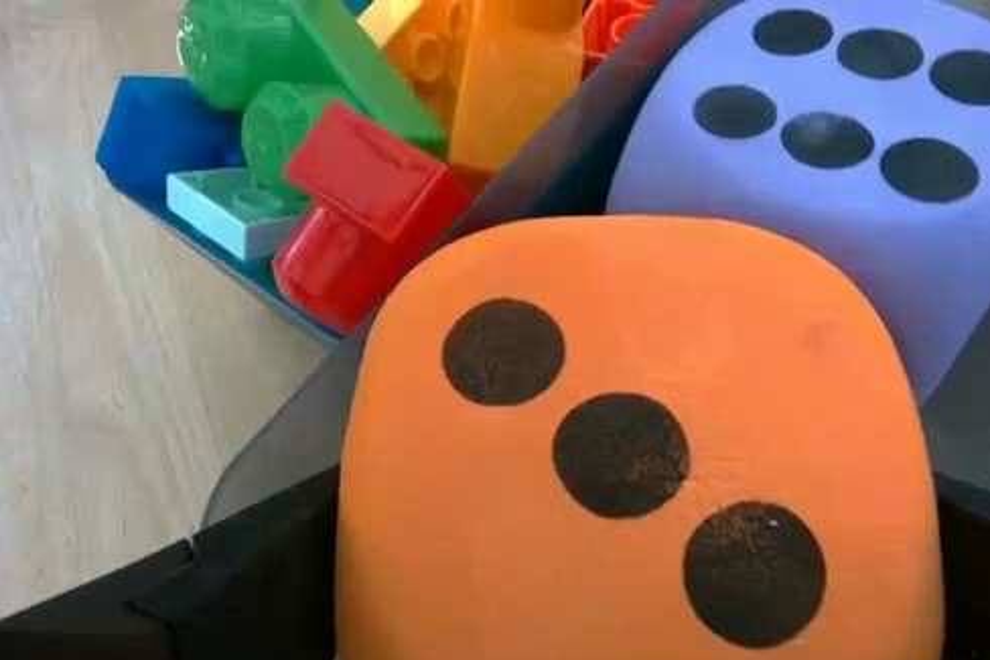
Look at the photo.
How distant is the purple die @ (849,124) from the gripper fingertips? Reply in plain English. 8.5 centimetres, roughly.
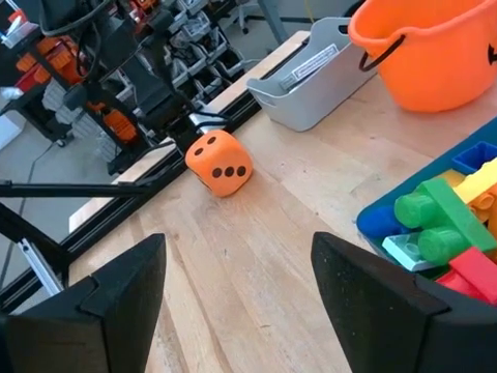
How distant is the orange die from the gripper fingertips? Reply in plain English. 40.8 centimetres, roughly.
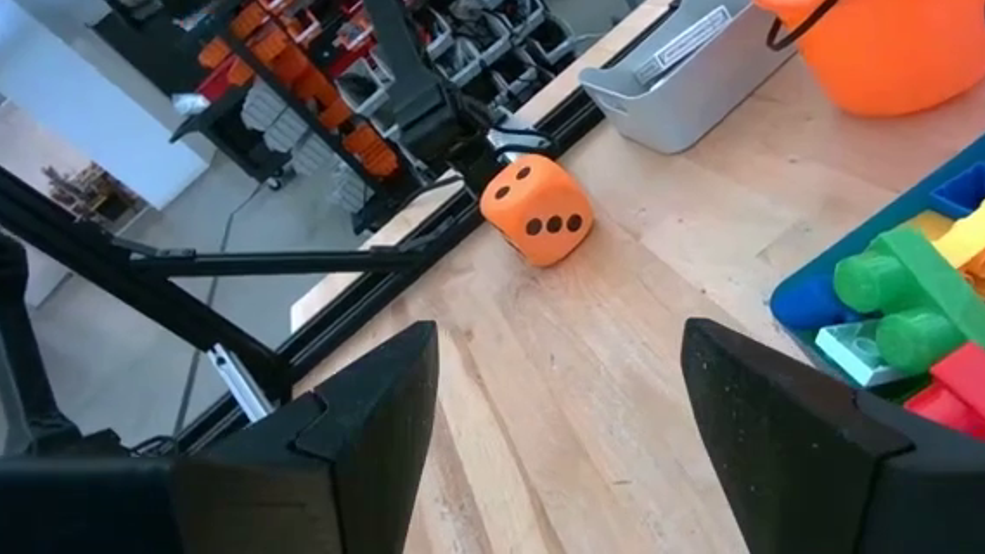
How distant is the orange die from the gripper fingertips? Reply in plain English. 40.7 centimetres, roughly.
